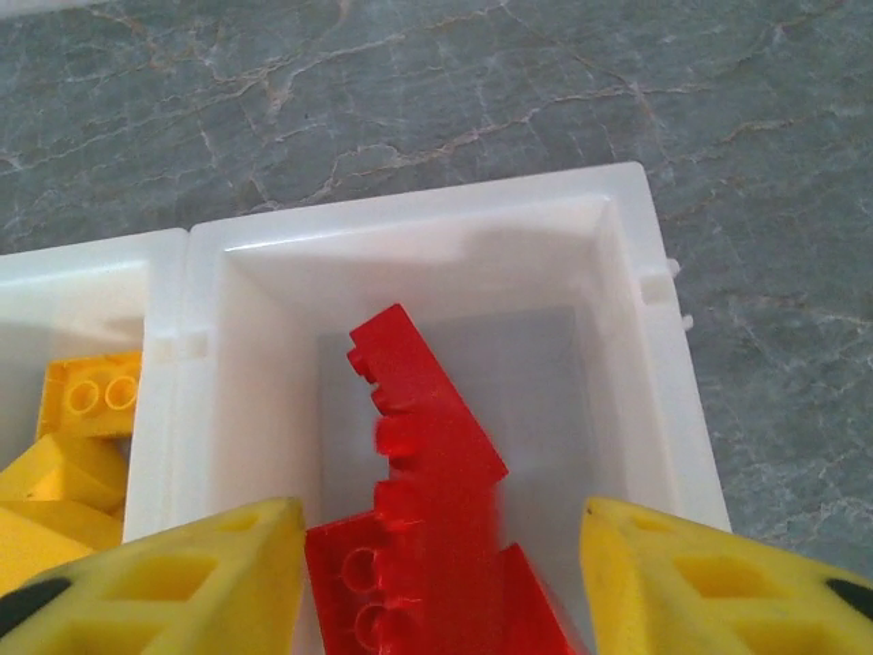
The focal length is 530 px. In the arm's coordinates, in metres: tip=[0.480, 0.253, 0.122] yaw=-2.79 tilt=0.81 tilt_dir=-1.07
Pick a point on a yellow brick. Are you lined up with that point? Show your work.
Yellow brick: at (89, 395)
Where the gripper would land if lowered vertically: (475, 520)
Offset right in the picture ≈ -0.150 m
Offset up in the picture ≈ 0.046 m
Picture right, in the arm's axes = (cos(yaw), sin(yaw)) = (cos(-2.79), sin(-2.79)) = (-0.939, -0.344)
Picture up, in the arm's axes = (-sin(yaw), cos(yaw)) = (0.344, -0.939)
Move = offset right × picture right + offset up × picture up = -0.150 × (-0.939, -0.344) + 0.046 × (0.344, -0.939) = (0.157, 0.008) m
New position = tip + move = (0.480, 0.253) + (0.157, 0.008) = (0.637, 0.261) m
Distance to move = √(0.157² + 0.008²) = 0.157 m
Lined up (within 0.02 m)? 0.157 ≥ 0.02, so no
